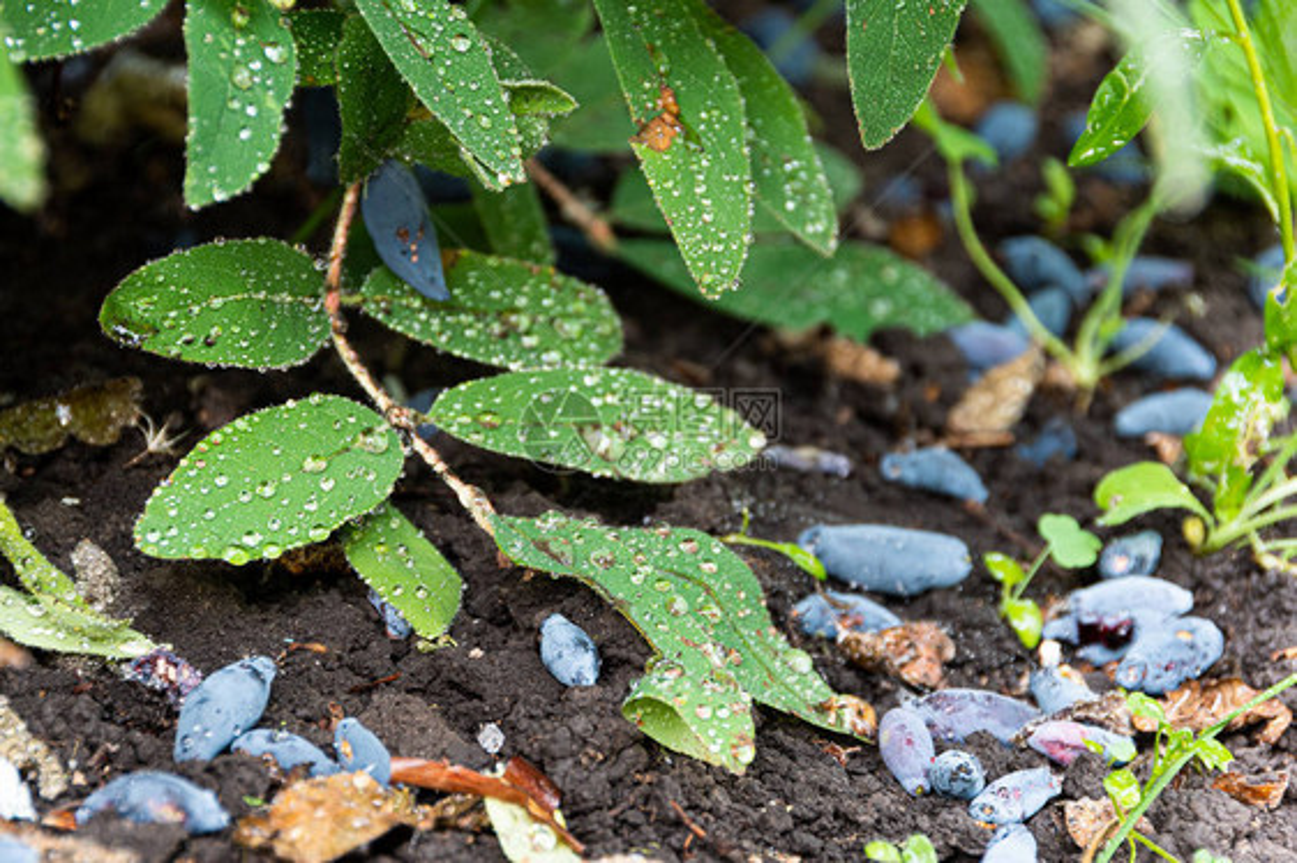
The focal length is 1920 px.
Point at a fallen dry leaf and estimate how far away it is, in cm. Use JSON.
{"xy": [1217, 704], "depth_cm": 26.5}
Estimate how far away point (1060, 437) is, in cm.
32.2
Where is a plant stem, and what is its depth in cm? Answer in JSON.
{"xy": [372, 386], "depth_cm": 26.8}
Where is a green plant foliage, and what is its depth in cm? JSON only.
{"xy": [686, 633], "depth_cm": 24.6}
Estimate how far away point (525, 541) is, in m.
0.253
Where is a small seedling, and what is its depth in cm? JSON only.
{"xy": [1018, 580], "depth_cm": 28.6}
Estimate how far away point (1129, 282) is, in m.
0.359
